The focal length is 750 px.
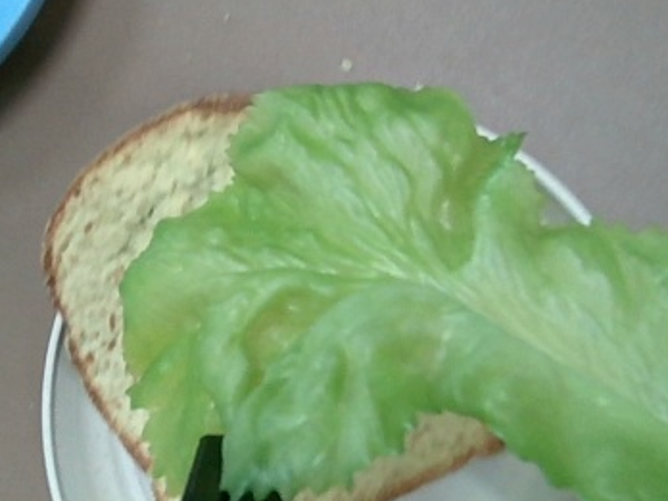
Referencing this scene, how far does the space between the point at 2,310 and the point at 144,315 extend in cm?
16.1

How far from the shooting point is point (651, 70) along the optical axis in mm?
251

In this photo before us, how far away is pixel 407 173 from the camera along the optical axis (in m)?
0.162

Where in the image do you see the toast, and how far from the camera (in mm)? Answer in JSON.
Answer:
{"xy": [110, 246], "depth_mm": 241}

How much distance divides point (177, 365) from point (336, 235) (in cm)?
4.4

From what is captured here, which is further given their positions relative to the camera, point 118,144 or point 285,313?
point 118,144

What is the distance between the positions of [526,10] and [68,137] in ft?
0.608

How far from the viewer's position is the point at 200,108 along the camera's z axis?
0.769 feet

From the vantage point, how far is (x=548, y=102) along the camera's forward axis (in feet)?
0.843

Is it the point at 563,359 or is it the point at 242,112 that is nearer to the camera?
the point at 563,359

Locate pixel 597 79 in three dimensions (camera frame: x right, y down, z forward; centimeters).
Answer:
(9.0, -5.8, 25.4)

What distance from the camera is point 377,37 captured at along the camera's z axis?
0.273 m

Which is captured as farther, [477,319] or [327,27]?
[327,27]

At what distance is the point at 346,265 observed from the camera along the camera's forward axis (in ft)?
0.521

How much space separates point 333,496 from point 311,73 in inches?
5.87

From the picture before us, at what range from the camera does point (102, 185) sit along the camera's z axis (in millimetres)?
239

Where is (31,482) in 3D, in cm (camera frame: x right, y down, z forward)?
(-11.7, 9.0, 28.4)

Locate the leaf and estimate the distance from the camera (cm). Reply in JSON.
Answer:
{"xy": [446, 306], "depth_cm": 15.2}

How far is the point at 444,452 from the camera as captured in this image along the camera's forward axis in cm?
22.9
